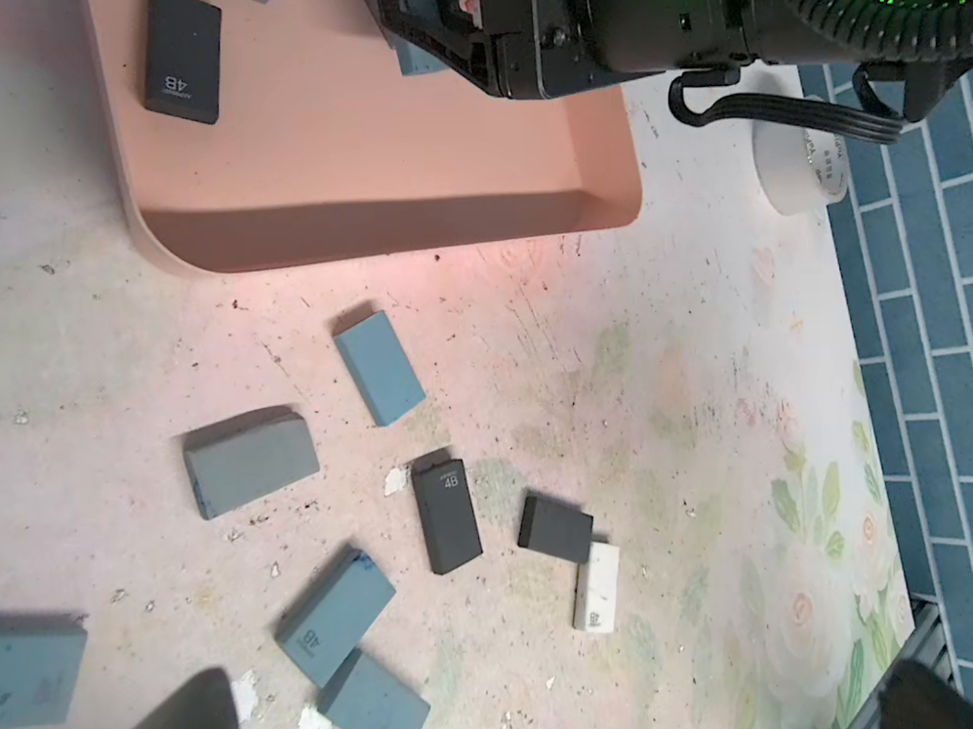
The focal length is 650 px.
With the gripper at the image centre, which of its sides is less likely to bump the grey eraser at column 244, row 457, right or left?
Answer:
right
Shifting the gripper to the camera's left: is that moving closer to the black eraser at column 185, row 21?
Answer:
yes
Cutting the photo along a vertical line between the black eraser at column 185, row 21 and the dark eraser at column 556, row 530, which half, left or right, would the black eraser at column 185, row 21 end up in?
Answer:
left
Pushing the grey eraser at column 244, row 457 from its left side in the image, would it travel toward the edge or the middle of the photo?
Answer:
the middle
